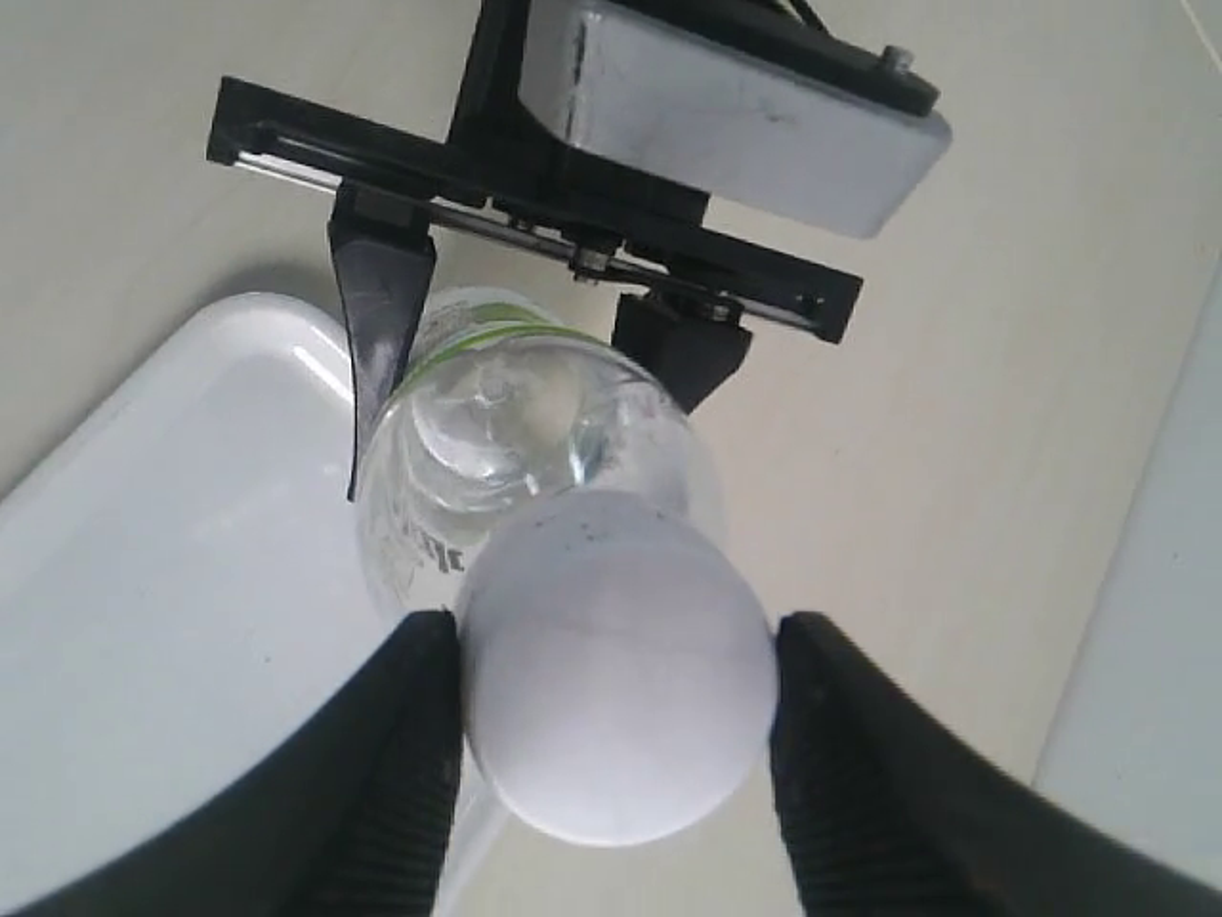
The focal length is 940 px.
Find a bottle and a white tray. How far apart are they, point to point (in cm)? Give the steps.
Bottle: pixel (516, 409), depth ≈ 17.1 cm
White tray: pixel (188, 610), depth ≈ 29.5 cm
Gap across the image ≈ 12.9 cm
Depth gap = 29.5 - 17.1 = 12.4 cm
Total distance = √(gap across the image² + depth gap²) = √(12.9² + 12.4²) = 17.9 cm
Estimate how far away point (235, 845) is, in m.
0.070
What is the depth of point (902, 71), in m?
0.159
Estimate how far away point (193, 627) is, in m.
0.296
